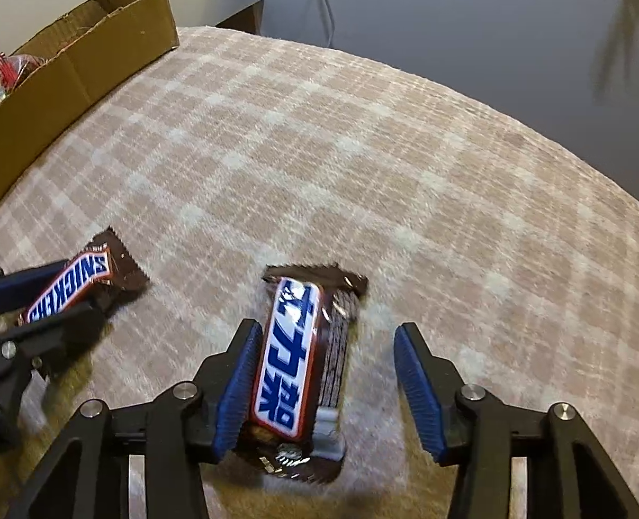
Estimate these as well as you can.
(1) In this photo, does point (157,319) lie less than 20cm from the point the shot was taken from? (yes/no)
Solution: yes
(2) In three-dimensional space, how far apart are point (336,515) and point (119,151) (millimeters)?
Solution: ~227mm
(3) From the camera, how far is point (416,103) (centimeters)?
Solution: ~18.6cm
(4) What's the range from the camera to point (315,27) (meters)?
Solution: ~0.575m
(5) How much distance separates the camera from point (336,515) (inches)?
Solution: ~3.8in
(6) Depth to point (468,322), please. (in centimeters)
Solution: ~12.8cm
